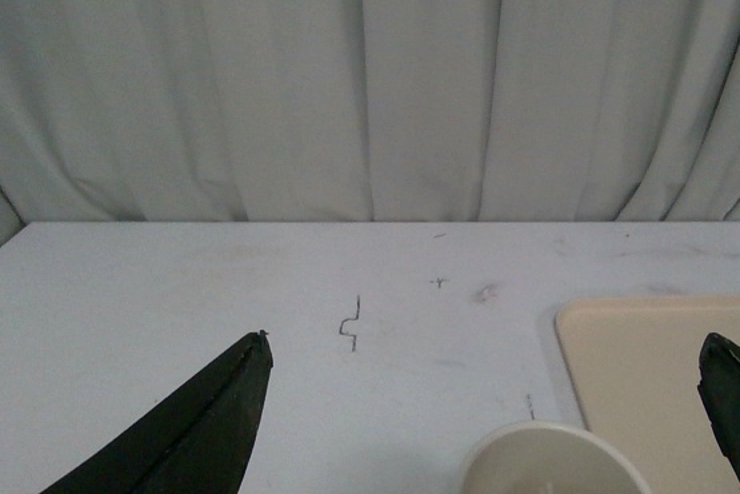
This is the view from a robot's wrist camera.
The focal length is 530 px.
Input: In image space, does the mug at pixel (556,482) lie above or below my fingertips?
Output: In the picture, the mug at pixel (556,482) is below the fingertips.
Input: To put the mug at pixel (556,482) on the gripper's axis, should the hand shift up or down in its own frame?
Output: In the end effector's frame, the vertical direction toward the mug at pixel (556,482) is down.
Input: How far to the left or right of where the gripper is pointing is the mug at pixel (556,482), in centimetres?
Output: Roughly 6.5 centimetres to the right for the mug at pixel (556,482).
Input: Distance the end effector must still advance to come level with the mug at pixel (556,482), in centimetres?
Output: Still 10.7 centimetres.
